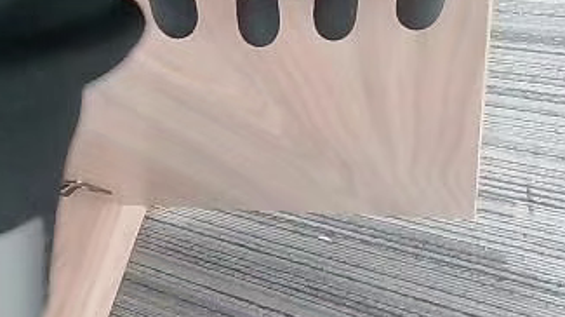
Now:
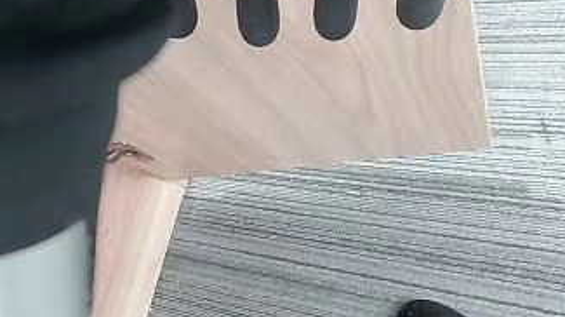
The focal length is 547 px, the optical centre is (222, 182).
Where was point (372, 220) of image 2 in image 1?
[342, 271]
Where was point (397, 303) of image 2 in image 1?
out of view
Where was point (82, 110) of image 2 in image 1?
on the gripper
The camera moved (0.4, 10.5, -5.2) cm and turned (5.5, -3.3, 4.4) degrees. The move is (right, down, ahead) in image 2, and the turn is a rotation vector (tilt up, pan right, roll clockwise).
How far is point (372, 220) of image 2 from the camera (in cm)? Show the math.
In image 1: (342, 271)
Lens distortion: small
Corrected for the turn = (342, 271) rotated by (-5.5, 3.3, -4.4) degrees = (387, 317)
Disparity in y = 317 - 220 = 97 px
Pixels from centre = 317 - 182 = 135 px
Depth = (focal length * move down - pixels from centre * move ahead) / disparity = (547 * 10.5 - 135 * (-5.2)) / 97 = (5743.5 - (-702)) / 97 = 6445.5 / 97 = 66.4 cm
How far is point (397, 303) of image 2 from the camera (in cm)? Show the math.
In image 1: out of view, so can't triangulate
Depth ≈ 62.4 cm
